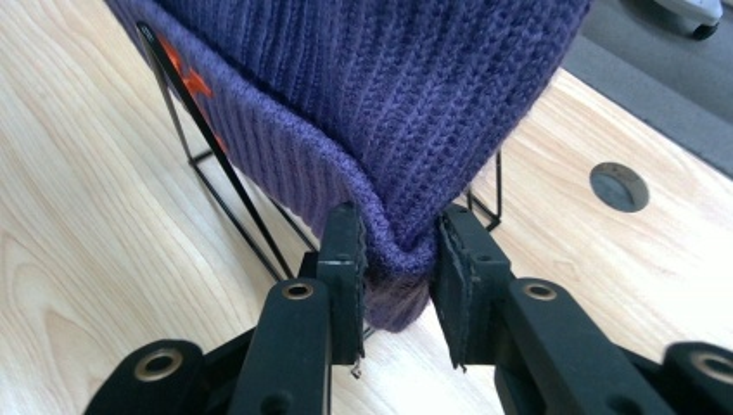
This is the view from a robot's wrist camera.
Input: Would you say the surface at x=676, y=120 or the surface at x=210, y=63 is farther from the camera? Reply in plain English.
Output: Of the surface at x=676, y=120 and the surface at x=210, y=63, the more remote from the camera is the surface at x=676, y=120.
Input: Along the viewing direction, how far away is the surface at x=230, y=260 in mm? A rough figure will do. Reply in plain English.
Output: The camera sees the surface at x=230, y=260 at a depth of 262 mm.
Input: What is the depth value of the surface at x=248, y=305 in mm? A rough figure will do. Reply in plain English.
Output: The surface at x=248, y=305 is at a depth of 248 mm.
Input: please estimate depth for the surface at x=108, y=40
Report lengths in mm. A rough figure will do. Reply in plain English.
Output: From the viewpoint of this photo, the surface at x=108, y=40 is 357 mm away.
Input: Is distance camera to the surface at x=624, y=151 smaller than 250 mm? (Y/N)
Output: N
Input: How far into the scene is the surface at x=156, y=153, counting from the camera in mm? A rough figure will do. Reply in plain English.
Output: Measured from the camera, the surface at x=156, y=153 is 300 mm away.
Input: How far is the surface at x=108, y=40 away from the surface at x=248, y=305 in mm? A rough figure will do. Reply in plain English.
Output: The Euclidean distance from the surface at x=108, y=40 to the surface at x=248, y=305 measures 301 mm.
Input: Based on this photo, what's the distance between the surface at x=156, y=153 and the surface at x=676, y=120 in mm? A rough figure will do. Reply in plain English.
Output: The Euclidean distance from the surface at x=156, y=153 to the surface at x=676, y=120 measures 1417 mm.
